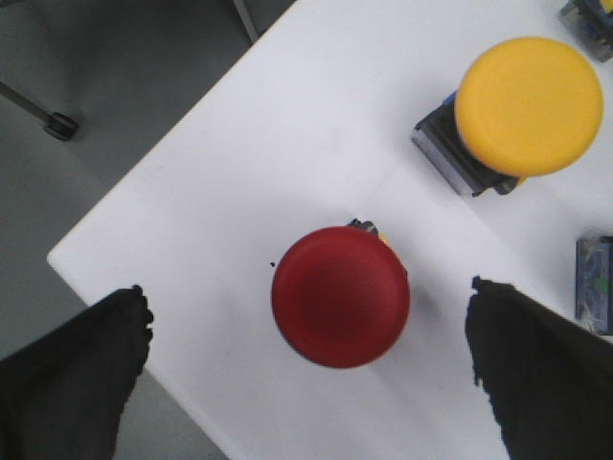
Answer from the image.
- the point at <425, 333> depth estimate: 20.1 cm
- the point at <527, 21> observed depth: 20.3 cm
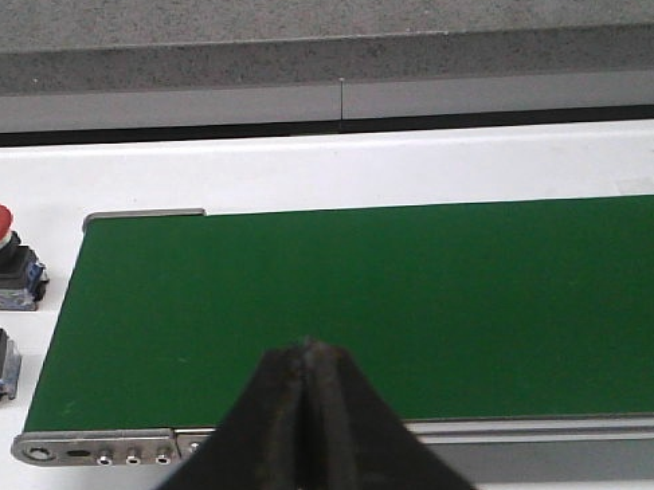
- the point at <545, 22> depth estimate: 51.7 cm
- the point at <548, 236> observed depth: 40.4 cm
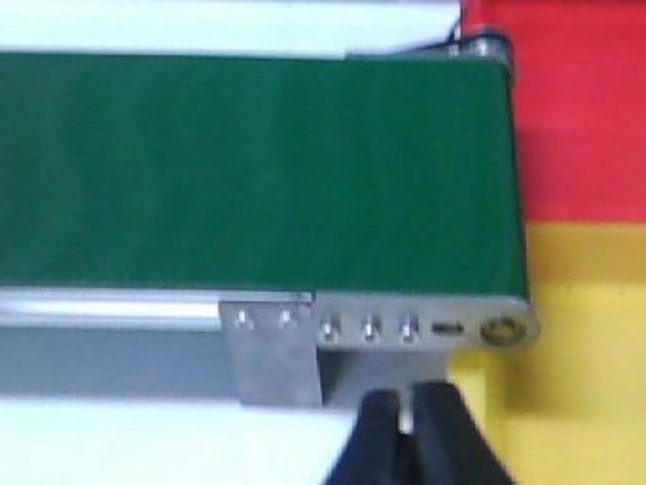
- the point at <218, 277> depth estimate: 34.2 cm
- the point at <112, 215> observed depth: 36.9 cm
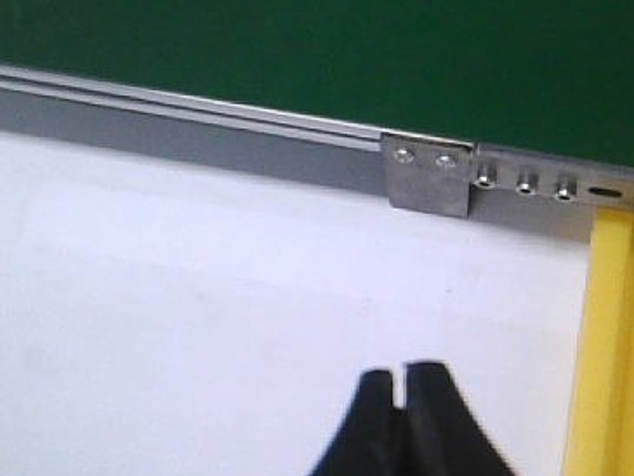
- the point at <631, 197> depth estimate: 28.4 cm
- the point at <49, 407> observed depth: 36.0 cm
